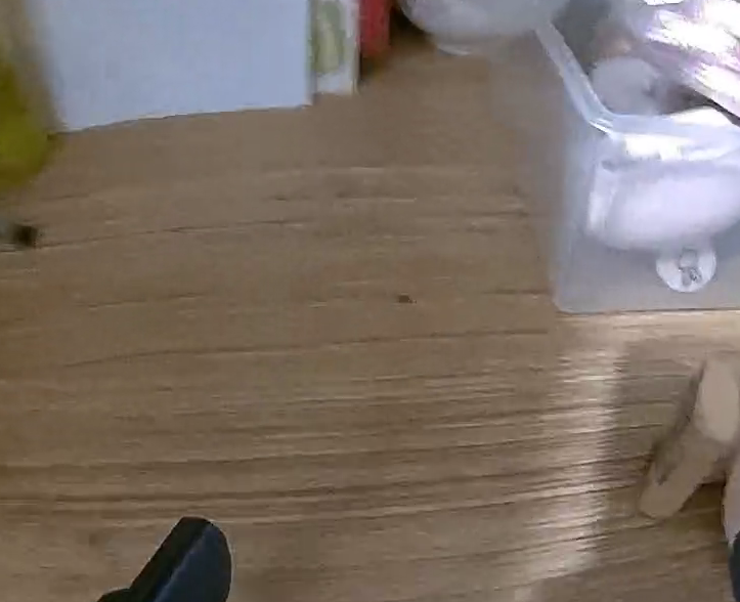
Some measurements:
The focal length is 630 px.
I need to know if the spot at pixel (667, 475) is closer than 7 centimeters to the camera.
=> no
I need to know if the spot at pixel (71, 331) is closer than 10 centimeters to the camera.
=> no
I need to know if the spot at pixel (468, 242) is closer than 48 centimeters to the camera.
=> yes
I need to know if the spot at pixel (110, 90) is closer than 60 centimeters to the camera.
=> yes
